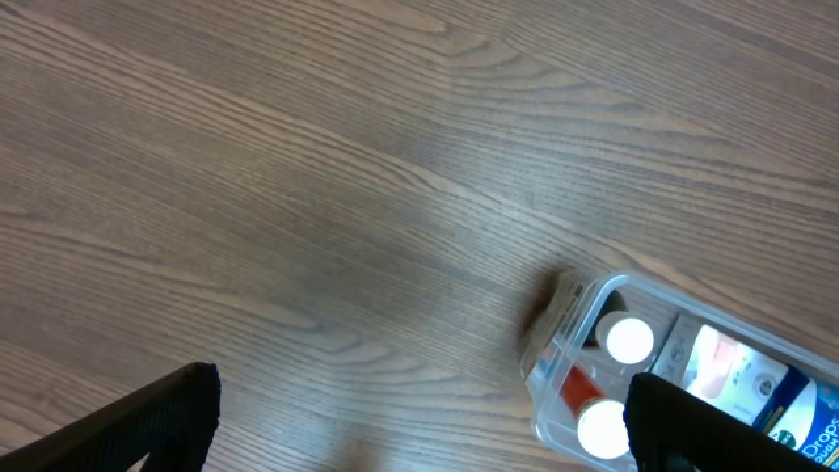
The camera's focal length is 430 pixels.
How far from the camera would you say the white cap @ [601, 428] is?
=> 9.6 inches, roughly.
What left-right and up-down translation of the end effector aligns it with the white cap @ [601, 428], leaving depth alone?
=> 4.1 inches to the right and 5.2 inches down, roughly.
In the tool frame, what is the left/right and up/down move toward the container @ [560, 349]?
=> To center the container @ [560, 349] on the tool axis, the gripper moves 3.8 inches to the right and 4.9 inches down.
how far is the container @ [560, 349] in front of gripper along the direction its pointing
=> It's 6.2 inches.
